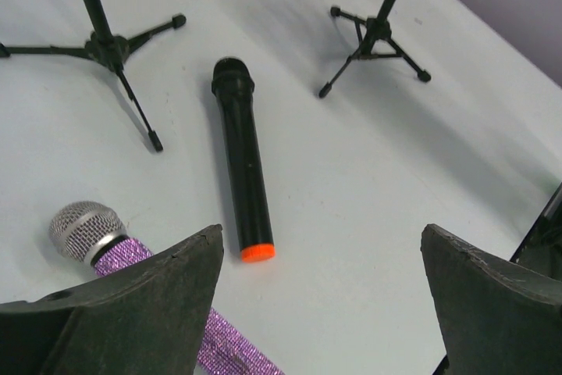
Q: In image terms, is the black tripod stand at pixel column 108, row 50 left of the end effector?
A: Yes
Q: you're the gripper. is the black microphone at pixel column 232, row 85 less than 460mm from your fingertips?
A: Yes
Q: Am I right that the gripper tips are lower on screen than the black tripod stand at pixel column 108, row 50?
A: Yes
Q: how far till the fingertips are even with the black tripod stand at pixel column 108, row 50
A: Approximately 26.3cm
